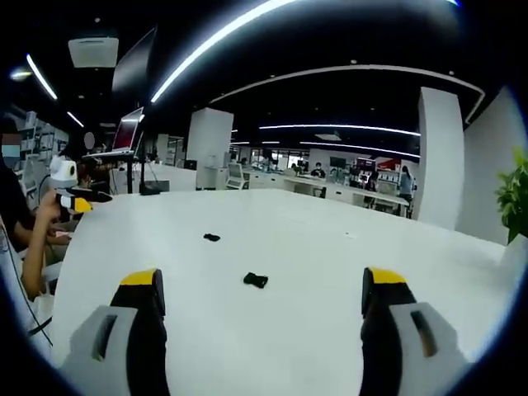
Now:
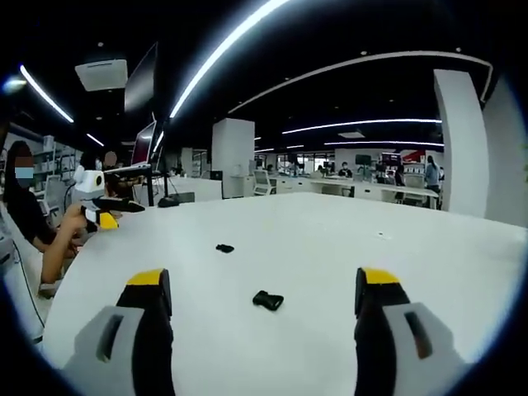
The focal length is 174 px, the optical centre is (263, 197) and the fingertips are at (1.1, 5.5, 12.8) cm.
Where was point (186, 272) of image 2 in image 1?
[175, 260]
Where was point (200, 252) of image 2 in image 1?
[188, 240]
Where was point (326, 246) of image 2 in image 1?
[300, 241]
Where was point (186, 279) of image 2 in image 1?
[175, 266]
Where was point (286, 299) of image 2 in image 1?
[269, 282]
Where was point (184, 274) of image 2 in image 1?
[173, 261]
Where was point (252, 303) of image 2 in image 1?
[240, 285]
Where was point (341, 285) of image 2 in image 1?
[321, 278]
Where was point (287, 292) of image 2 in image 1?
[269, 277]
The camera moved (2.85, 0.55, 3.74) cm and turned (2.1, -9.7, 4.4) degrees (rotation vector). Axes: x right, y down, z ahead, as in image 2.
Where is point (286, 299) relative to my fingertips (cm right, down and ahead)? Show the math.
Match in image 1: (269, 282)
Lens distortion: large, but it mostly cancels out here
With the camera's turn undone = (269, 282) rotated by (-2.1, 9.7, -4.4) degrees = (306, 290)
Disparity in x = 306 - 286 = 20 px
Pixels from centre = 306 - 263 = 43 px
Depth = (focal length * move right - pixels from centre * move ahead) / disparity = (174 * 2.85 - 43 * 3.74) / 20 = (495.9 - 160.82) / 20 = 335.08 / 20 = 16.8 cm
Right of the camera ~ 2.5 cm
Down from the camera ~ 11.4 cm
Offset = (right, down, depth) - fingertips = (2.5, 11.4, 16.8) - (1.1, 5.5, 12.8) = (1.4, 5.9, 4.0) cm
Between the fingers? no
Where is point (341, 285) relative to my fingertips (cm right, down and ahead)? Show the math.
Match in image 1: (321, 278)
Lens distortion: too large to triangulate
Depth by eye ~ 18.6 cm
Right of the camera ~ 9.9 cm
Down from the camera ~ 11.2 cm
Offset = (right, down, depth) - fingertips = (9.9, 11.2, 18.6) - (1.1, 5.5, 12.8) = (8.8, 5.7, 5.8) cm
Between the fingers? no
